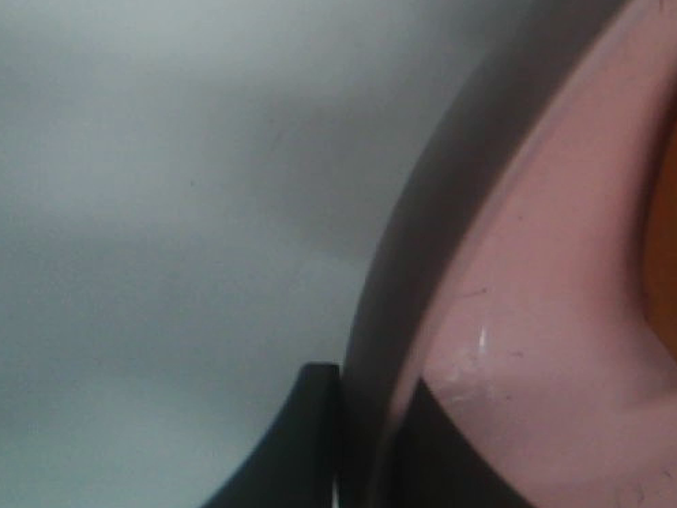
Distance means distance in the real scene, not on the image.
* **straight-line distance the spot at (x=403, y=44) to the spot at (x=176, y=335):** 4.9 inches
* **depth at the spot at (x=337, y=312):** 10.5 inches
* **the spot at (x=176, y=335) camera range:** 9.1 inches
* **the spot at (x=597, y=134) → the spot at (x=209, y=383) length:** 7.1 inches
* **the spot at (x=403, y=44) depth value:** 9.0 inches
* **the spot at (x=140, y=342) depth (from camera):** 8.9 inches
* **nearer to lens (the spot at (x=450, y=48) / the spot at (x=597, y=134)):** the spot at (x=597, y=134)
